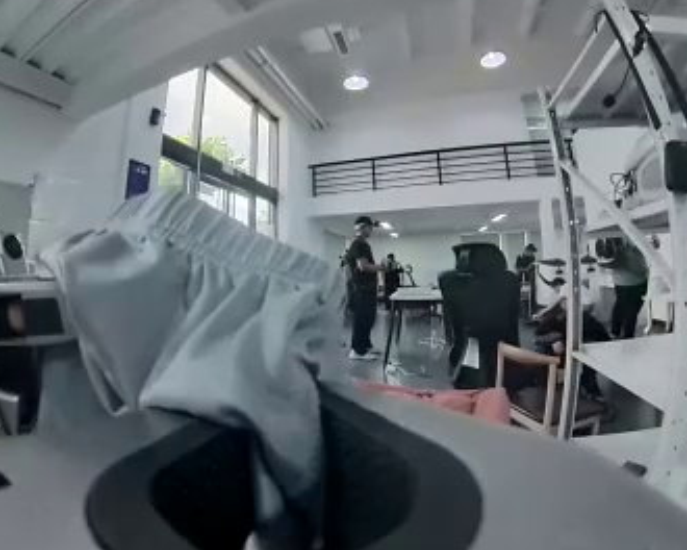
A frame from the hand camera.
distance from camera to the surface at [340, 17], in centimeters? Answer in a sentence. Seen from the camera, the surface at [340, 17] lies at a depth of 129.3 centimeters.
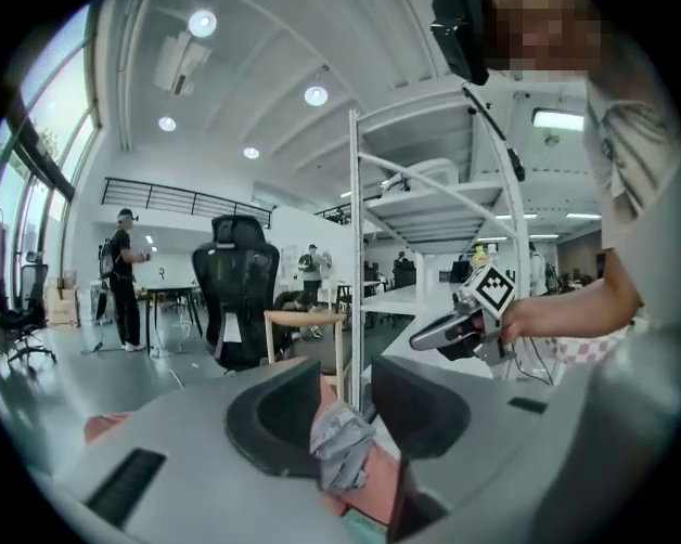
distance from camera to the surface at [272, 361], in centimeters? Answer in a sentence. Seen from the camera, the surface at [272, 361] lies at a depth of 68.5 centimeters.
